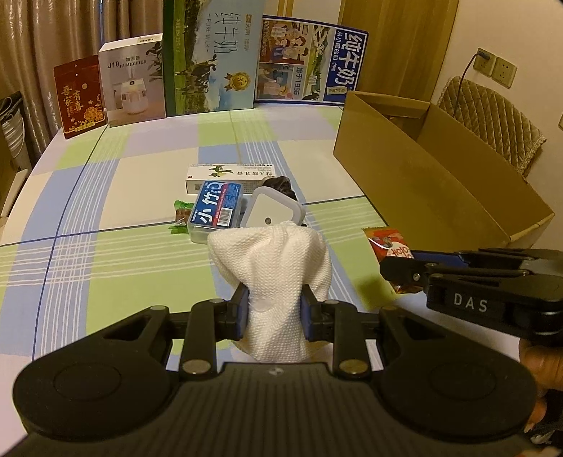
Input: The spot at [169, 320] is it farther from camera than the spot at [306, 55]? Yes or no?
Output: no
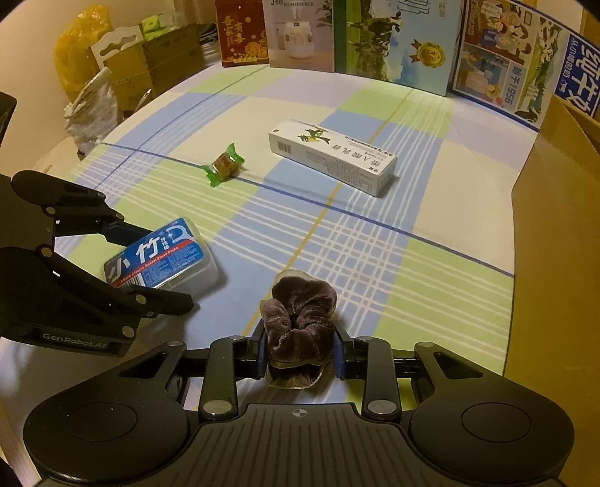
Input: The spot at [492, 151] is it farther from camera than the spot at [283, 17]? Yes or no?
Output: no
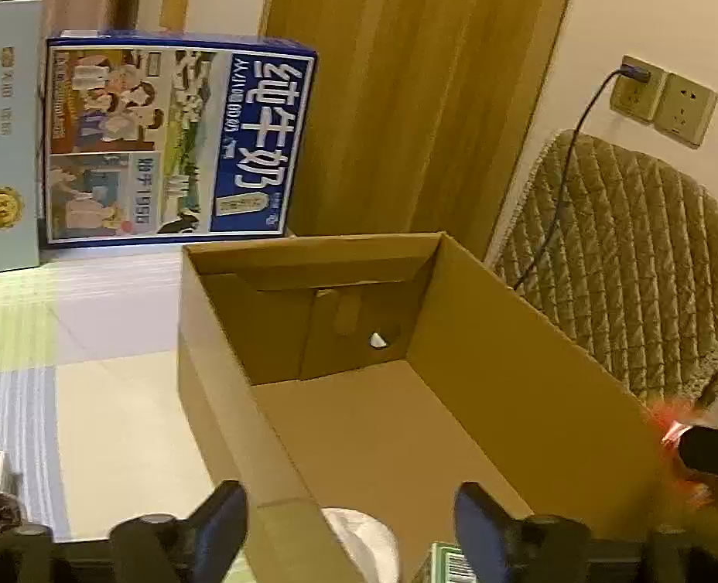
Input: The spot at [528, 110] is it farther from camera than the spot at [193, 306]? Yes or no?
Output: yes
